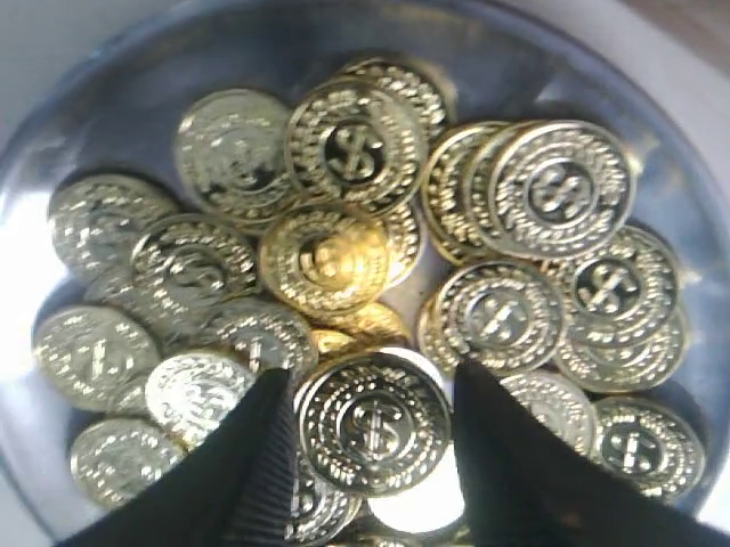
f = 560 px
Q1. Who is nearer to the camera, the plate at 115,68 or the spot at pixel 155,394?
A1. The plate at 115,68

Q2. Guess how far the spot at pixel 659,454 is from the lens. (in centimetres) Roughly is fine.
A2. About 16 centimetres

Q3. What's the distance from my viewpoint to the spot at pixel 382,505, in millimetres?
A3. About 162 millimetres

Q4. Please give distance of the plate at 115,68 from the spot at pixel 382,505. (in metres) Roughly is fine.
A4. About 0.13 metres

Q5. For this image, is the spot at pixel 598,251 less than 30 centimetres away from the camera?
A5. Yes

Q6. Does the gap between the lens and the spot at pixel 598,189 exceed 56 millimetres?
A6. Yes

